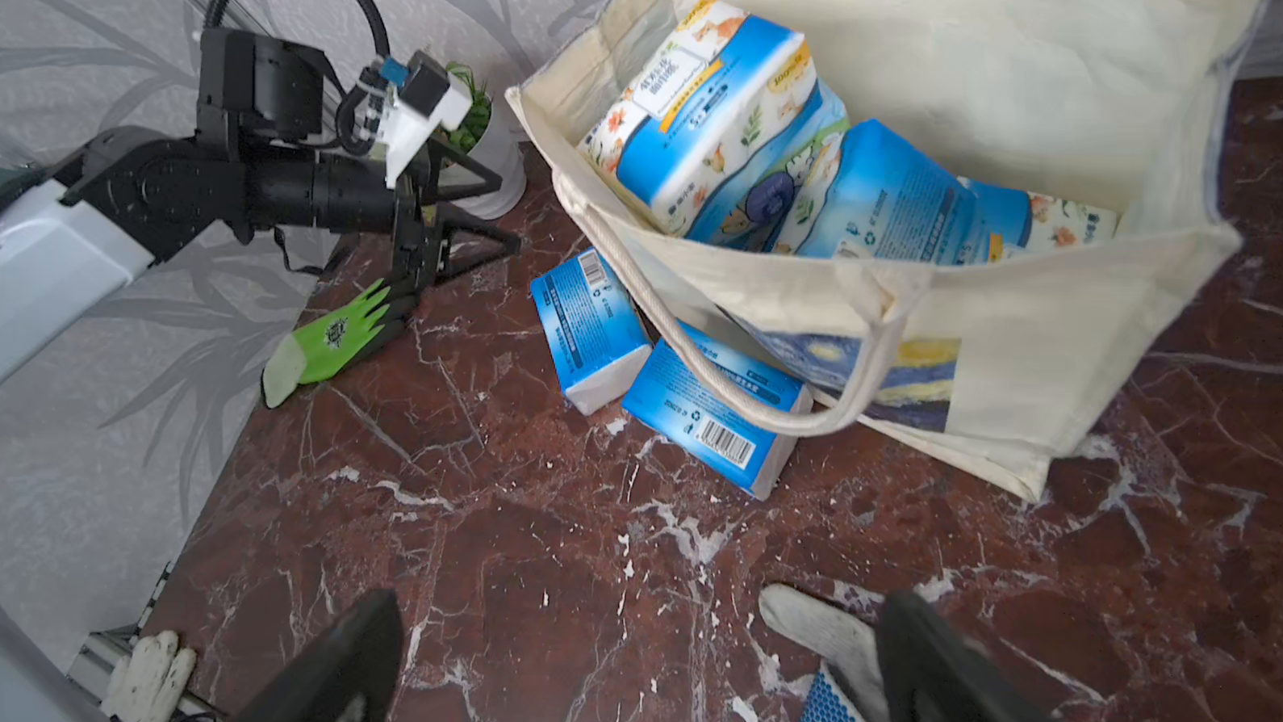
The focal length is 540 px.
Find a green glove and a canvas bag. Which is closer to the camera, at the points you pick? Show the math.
Green glove: pixel (310, 355), depth ≈ 72.9 cm
Canvas bag: pixel (1025, 16), depth ≈ 31.9 cm
Compare the depths: 31.9 < 72.9
Answer: canvas bag
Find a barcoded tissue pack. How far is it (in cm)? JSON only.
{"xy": [670, 400], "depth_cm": 46.0}
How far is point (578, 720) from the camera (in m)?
0.443
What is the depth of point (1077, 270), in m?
0.202
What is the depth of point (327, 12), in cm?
73.0
